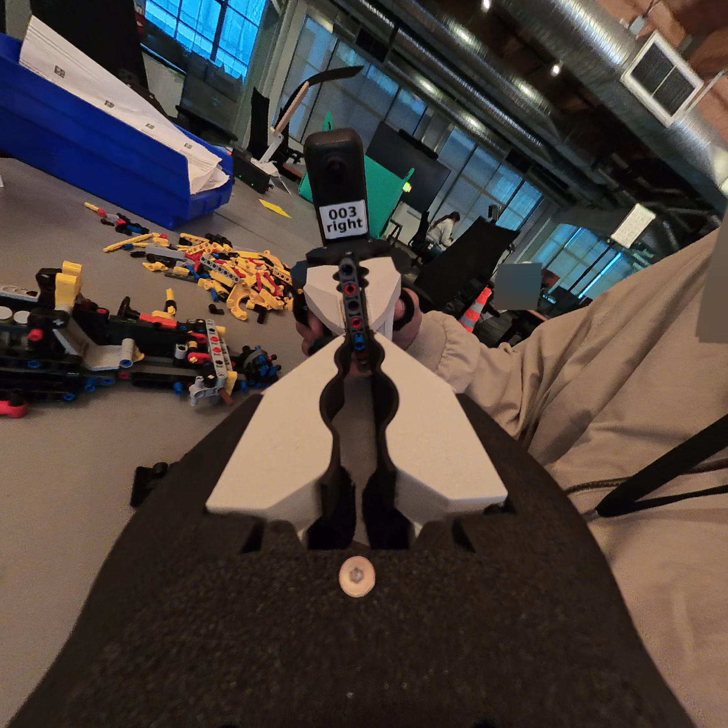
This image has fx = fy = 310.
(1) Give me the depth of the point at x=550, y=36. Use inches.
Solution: 104.5
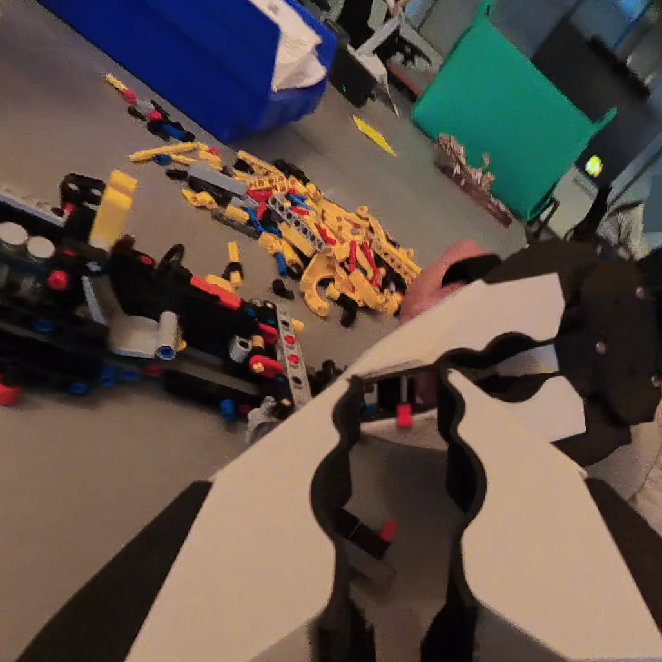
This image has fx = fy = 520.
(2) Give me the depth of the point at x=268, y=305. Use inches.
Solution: 11.4
